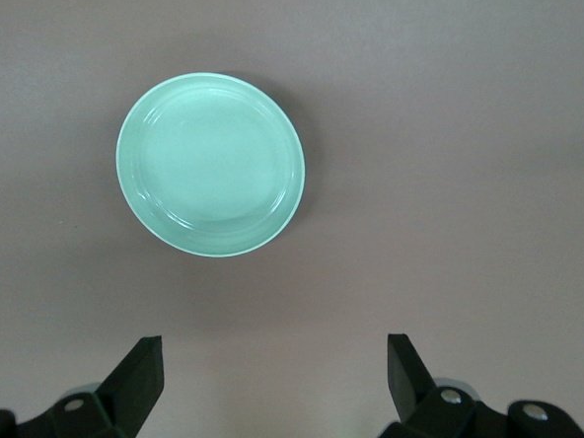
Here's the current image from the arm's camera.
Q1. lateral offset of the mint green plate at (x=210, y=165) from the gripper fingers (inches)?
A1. About 3.4 inches to the left.

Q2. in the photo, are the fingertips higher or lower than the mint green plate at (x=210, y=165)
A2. In the photo, the fingertips appear lower than the mint green plate at (x=210, y=165).

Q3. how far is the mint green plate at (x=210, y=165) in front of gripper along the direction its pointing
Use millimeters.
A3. Looks like 269 millimeters.

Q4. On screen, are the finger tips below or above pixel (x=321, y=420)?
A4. The finger tips appear above pixel (x=321, y=420) in the photo.

